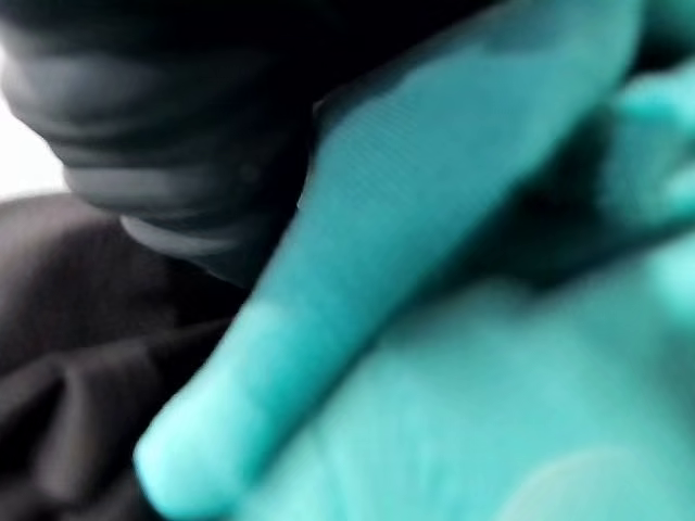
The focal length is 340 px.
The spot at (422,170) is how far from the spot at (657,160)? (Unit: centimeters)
About 6 centimeters.

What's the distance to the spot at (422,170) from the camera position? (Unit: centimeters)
About 8 centimeters.

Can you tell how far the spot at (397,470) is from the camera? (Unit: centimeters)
About 7 centimeters.

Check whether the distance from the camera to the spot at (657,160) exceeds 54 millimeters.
Yes.

